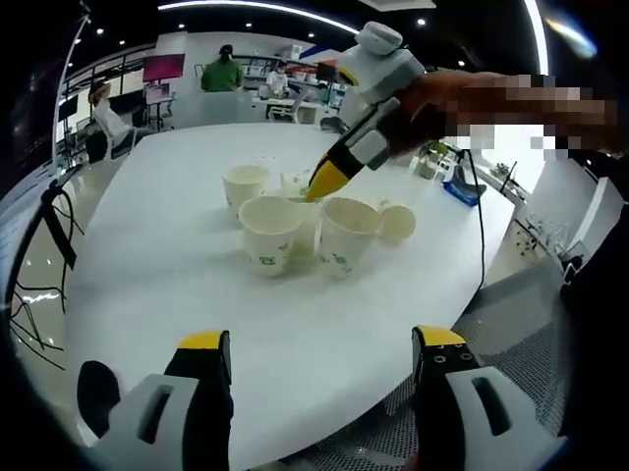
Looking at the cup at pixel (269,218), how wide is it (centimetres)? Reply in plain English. Width-wise, the cup at pixel (269,218) comes in at 5.5 cm.
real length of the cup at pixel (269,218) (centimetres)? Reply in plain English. End to end, the cup at pixel (269,218) spans about 9.8 cm.
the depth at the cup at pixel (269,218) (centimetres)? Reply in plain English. The range from the camera to the cup at pixel (269,218) is 24.4 cm.
